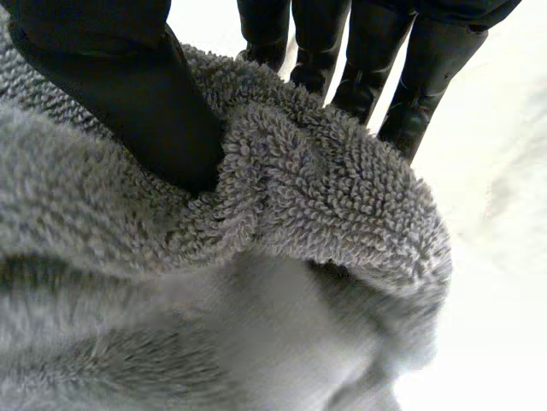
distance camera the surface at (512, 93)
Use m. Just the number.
0.548
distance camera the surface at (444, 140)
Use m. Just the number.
0.616
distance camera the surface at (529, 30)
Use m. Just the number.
0.537
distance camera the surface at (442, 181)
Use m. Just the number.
0.615
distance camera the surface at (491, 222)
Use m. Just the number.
0.560
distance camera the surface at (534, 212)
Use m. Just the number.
0.522
